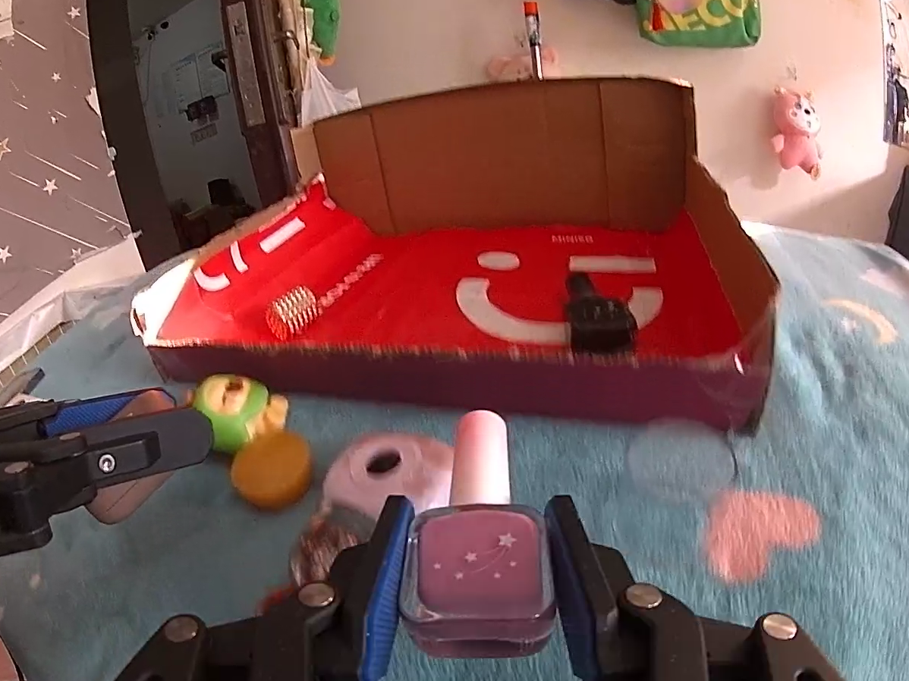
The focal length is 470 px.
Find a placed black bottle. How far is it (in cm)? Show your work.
Location: (599, 324)
Edge pixels: (564, 313), (631, 313)
Size in the image = 631 - 564 = 67 px
Physical size: about 3.4 cm
Depth = focal length * physical size / size in the image = 470 * 3.4 / 67 = 23.9 cm
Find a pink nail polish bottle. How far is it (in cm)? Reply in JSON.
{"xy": [477, 571], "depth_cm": 9.5}
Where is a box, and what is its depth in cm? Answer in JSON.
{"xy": [583, 174], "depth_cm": 35.8}
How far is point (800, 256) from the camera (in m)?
0.325
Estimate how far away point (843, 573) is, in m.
0.115
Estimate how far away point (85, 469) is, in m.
0.092
